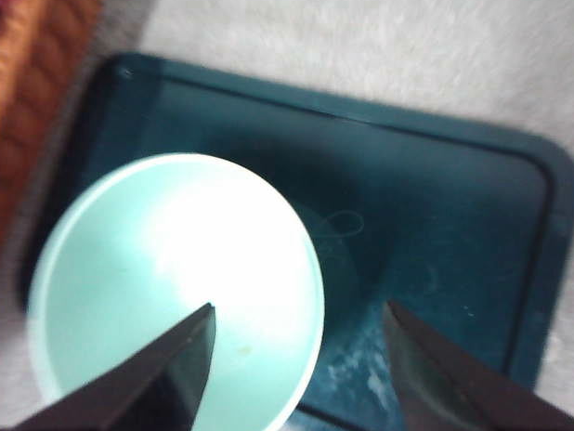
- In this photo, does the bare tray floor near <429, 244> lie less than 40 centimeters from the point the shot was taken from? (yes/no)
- yes
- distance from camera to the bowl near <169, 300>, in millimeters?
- It's 217 millimeters away.
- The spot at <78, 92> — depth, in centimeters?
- Estimated at 26.0 centimeters.
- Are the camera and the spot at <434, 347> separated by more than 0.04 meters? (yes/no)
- yes
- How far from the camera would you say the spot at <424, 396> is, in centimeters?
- 9.0 centimeters.
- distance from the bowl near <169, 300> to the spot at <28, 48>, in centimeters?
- Best guess: 14.2 centimeters.
